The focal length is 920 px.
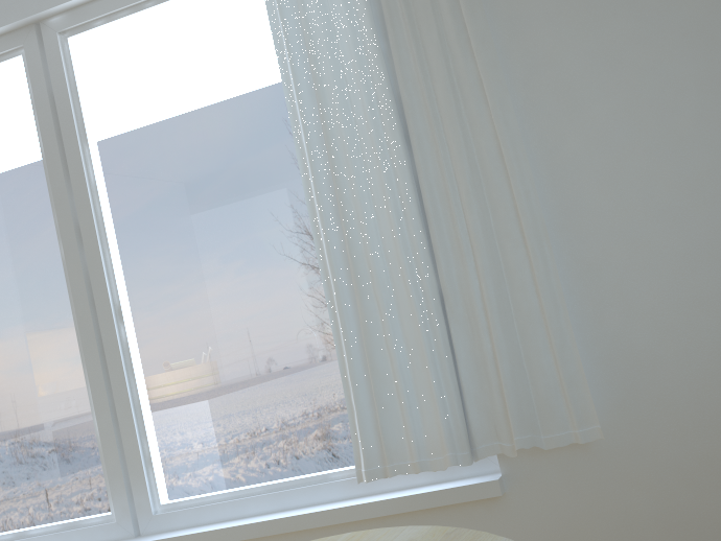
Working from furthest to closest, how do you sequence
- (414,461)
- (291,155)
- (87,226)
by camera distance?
(87,226) → (291,155) → (414,461)

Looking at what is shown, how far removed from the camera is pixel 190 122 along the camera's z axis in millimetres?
3311

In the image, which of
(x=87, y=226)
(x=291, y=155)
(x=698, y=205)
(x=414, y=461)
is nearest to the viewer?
(x=698, y=205)

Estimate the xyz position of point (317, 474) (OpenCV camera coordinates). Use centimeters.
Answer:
(-14, 68, 316)

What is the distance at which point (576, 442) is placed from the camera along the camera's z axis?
2.67 m

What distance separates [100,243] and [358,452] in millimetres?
1247

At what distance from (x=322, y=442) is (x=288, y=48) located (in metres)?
1.31

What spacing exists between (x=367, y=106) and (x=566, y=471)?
1267 mm

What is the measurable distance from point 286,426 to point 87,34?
5.30 ft

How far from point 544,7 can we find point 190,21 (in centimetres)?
129

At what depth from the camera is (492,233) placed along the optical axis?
276 centimetres

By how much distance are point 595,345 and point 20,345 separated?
84.8 inches

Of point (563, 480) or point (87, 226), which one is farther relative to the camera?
point (87, 226)

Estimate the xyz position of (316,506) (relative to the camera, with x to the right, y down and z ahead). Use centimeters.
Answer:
(-14, 77, 312)

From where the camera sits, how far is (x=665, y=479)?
2665 millimetres

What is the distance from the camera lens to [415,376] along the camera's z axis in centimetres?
281

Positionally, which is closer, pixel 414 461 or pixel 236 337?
pixel 414 461

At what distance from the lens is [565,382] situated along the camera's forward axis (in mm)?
2673

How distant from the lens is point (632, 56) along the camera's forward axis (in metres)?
2.66

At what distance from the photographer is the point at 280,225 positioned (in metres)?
3.19

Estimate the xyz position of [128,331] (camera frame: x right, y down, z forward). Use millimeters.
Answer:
(-834, 217, 3416)

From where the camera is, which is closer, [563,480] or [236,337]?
[563,480]

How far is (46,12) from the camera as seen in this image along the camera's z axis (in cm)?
343
